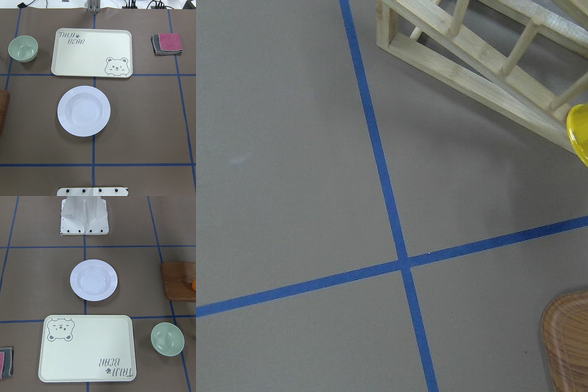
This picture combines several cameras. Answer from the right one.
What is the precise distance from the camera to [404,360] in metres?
0.369

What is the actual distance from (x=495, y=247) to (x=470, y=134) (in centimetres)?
12.0

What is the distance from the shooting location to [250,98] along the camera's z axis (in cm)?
40.1

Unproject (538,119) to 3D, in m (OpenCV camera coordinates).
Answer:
(0.147, -0.077, 0.380)

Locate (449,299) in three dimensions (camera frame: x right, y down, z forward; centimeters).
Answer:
(5.7, 10.3, 37.6)

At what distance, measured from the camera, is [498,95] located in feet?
1.277

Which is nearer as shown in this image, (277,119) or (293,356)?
(293,356)

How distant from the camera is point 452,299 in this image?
37.6 centimetres

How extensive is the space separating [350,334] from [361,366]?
3.2cm

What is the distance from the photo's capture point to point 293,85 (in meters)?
0.402

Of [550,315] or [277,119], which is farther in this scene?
[277,119]

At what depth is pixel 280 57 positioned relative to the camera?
0.406 metres

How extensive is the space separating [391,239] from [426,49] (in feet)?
0.657

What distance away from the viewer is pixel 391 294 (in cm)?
37.7

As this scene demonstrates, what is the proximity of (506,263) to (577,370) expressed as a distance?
118 millimetres

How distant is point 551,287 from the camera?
0.377 metres

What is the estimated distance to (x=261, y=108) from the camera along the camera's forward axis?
0.399 metres

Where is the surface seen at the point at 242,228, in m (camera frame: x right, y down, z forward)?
(-0.151, 0.033, 0.385)

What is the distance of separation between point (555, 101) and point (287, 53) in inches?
10.86

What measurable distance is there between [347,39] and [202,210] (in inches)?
9.21

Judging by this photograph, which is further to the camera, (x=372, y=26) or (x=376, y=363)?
(x=372, y=26)
